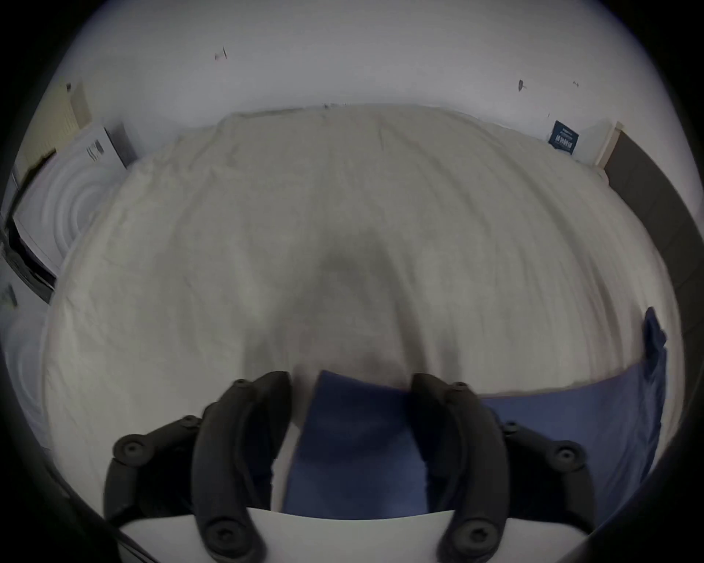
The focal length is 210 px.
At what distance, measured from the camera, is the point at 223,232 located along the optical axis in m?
0.16

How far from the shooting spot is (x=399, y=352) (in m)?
0.11

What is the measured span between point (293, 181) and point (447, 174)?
0.17 m

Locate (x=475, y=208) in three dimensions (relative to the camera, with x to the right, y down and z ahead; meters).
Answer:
(0.120, -0.073, 0.173)

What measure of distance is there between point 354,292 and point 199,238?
151mm

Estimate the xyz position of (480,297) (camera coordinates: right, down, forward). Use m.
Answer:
(0.088, 0.010, 0.126)

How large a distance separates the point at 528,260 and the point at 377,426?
17.9cm

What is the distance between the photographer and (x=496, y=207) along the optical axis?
0.580 ft

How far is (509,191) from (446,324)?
210 mm

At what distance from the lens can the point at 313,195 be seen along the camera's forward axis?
7.01 inches

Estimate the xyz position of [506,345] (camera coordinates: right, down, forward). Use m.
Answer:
(0.101, 0.041, 0.109)

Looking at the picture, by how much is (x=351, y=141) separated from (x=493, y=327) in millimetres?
275

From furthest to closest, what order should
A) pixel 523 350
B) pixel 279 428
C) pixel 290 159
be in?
pixel 290 159 > pixel 523 350 > pixel 279 428

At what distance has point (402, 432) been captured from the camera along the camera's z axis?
0.302ft

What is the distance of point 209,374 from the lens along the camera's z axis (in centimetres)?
10.1

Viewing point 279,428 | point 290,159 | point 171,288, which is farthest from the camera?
point 290,159

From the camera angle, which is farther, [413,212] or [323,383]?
[413,212]

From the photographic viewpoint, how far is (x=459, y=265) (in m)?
0.14

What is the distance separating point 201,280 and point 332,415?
133 mm

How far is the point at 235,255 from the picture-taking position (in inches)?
5.71

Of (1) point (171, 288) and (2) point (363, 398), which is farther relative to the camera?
(1) point (171, 288)

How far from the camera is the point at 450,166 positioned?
21.4 cm

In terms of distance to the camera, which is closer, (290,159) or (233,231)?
(233,231)
